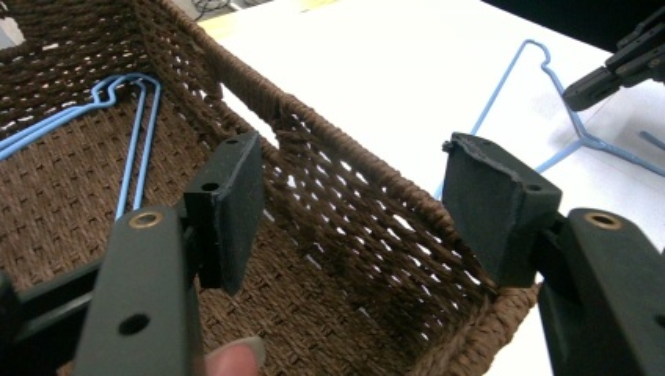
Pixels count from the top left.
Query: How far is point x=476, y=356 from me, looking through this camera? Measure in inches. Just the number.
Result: 3.9
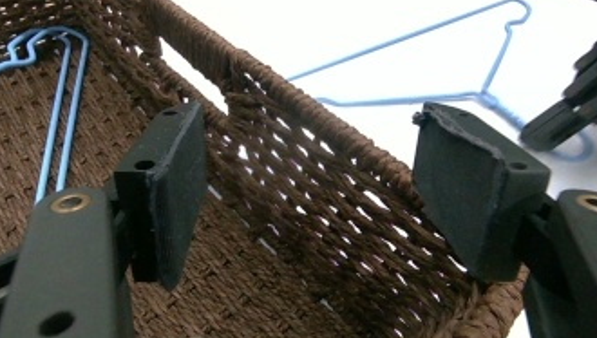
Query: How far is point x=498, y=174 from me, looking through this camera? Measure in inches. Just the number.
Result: 3.2
